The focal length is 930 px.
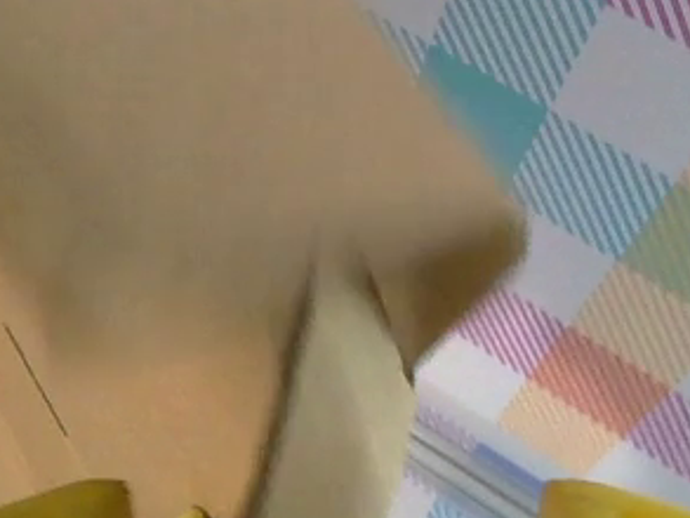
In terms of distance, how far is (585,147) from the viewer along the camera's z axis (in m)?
0.586

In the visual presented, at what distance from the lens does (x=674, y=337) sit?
660 millimetres

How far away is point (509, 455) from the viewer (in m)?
0.875

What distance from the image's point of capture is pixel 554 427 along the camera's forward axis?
0.806 metres

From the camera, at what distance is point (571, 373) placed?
0.746 metres

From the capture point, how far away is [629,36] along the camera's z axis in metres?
0.516

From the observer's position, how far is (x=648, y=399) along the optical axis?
717 millimetres

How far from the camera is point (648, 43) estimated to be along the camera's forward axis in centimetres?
51.2

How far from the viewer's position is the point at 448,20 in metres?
0.573
